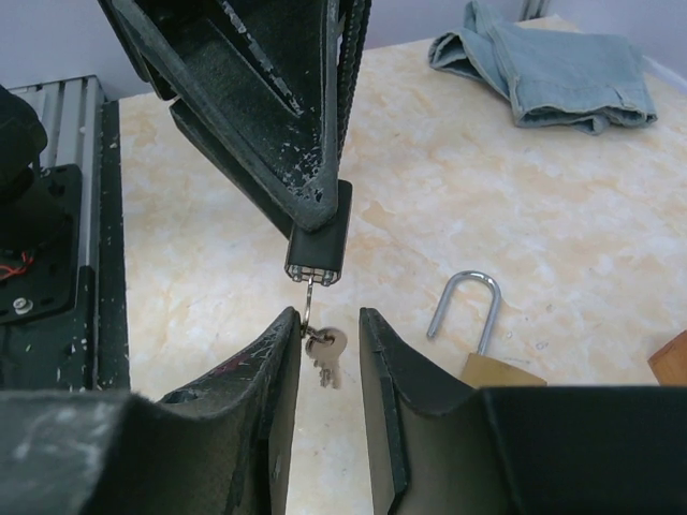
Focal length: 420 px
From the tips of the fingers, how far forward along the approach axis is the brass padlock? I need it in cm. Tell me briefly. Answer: About 5.2 cm.
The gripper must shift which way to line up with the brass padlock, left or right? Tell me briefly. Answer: I'm going with right.
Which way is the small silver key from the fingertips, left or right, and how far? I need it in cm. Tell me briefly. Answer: Estimate: 0.3 cm to the left.
